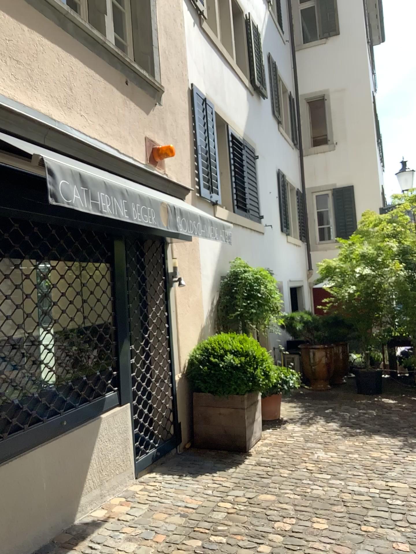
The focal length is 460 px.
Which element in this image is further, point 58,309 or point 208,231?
point 208,231

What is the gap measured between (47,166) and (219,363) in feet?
9.78

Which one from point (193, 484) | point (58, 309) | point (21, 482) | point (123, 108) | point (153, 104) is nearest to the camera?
point (21, 482)

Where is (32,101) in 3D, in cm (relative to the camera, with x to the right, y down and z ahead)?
(-112, -110, 294)

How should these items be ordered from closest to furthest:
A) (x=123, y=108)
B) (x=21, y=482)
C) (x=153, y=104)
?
(x=21, y=482) → (x=123, y=108) → (x=153, y=104)

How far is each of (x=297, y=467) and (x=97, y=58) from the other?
12.5 ft

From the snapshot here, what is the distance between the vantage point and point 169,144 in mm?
4672

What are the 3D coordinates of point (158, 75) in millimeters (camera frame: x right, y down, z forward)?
(-517, -2039, 4715)

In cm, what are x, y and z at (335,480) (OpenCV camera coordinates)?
(101, 164, 369)

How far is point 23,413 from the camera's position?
2.74 m

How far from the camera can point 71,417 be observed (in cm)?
314

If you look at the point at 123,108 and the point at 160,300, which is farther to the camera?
the point at 160,300

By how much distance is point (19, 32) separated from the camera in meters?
2.86

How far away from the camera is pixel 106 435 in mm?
3512

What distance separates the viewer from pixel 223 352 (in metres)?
4.80

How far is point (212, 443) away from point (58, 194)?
345cm

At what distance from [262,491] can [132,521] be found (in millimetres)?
1043

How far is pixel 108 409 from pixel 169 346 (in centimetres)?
125

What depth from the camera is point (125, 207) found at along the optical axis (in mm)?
2648

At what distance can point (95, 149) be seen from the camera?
3.27 metres

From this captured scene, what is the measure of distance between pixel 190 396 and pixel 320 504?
5.96 feet

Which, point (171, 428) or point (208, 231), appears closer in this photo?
point (208, 231)

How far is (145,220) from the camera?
2.89 metres
